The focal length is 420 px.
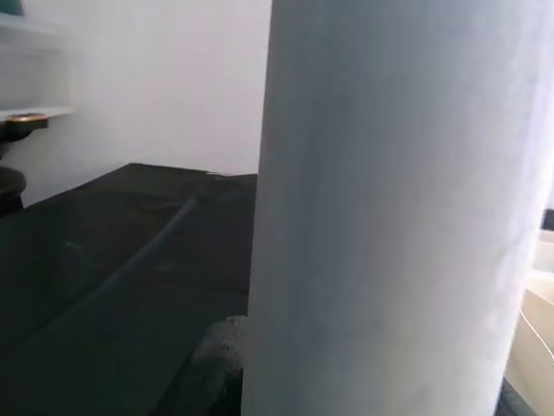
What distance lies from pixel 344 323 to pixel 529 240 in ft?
0.091

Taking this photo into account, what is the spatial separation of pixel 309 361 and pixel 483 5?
0.159 ft

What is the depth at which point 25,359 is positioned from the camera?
11.91 inches

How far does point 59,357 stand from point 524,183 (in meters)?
0.335

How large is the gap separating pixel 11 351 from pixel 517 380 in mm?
368

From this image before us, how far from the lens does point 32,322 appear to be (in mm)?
340

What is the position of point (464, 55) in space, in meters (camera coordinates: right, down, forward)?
(0.020, -0.017, 0.044)

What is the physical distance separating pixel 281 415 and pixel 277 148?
0.127ft

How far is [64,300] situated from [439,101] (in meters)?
0.395

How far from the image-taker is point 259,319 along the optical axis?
63mm

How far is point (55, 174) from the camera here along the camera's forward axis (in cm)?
88.8

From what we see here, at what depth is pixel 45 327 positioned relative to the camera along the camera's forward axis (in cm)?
33.5

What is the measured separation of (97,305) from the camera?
0.365m

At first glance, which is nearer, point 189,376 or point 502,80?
point 502,80

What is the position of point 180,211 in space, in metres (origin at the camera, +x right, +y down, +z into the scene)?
(-0.134, 0.005, 0.581)

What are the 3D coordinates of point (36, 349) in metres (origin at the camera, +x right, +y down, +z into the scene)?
(-0.176, 0.103, 0.310)

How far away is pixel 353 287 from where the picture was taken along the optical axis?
0.052m

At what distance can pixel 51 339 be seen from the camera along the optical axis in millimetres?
321

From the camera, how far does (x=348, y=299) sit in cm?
5.3
